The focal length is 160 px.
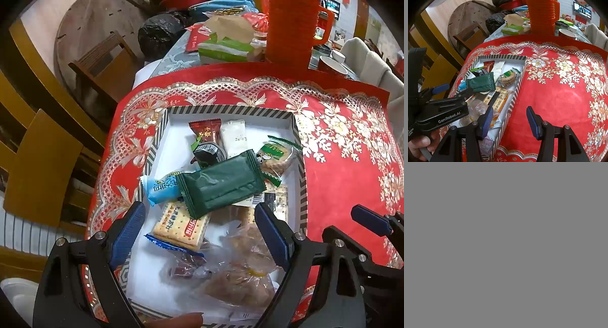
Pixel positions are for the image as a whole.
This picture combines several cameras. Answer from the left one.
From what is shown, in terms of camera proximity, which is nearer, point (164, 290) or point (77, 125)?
point (164, 290)

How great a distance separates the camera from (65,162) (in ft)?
1.459

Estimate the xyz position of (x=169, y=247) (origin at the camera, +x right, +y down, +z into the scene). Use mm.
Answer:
(-36, 95, 161)

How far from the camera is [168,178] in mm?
180

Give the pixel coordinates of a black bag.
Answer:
(159, 30)

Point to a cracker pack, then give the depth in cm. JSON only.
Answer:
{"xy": [182, 227], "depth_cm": 16.4}

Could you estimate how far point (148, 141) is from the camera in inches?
11.17

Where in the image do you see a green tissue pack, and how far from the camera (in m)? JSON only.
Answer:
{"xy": [222, 51], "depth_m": 0.311}

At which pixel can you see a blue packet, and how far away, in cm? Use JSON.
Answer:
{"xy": [162, 188], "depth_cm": 17.3}

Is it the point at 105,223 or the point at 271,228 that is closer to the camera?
the point at 271,228

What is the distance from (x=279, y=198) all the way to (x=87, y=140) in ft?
2.560

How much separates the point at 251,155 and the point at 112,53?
2.964 feet

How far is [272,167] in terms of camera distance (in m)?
0.190

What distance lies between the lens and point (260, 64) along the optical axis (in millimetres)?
281

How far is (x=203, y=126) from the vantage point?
0.246m

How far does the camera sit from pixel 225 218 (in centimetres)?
19.8

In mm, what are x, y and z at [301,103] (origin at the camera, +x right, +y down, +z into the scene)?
(224, -140, 273)

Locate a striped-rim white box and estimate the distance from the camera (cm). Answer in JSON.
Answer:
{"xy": [227, 109], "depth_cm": 25.0}

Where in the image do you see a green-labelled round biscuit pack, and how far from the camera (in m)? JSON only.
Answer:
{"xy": [275, 157], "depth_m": 0.194}

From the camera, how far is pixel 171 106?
319 millimetres

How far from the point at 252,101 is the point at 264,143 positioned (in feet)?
0.351

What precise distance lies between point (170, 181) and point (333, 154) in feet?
0.945

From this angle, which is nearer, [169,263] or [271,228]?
[271,228]
